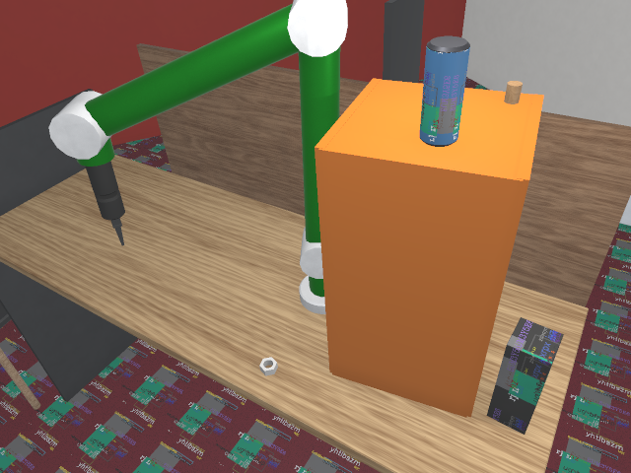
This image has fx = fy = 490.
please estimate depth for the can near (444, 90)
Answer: 62.6 centimeters
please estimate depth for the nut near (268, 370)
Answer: 101.8 centimeters
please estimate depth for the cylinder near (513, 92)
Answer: 75.9 centimeters
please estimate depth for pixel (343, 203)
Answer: 73.5 centimeters
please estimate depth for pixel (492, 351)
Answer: 104.2 centimeters
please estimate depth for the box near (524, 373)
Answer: 81.1 centimeters
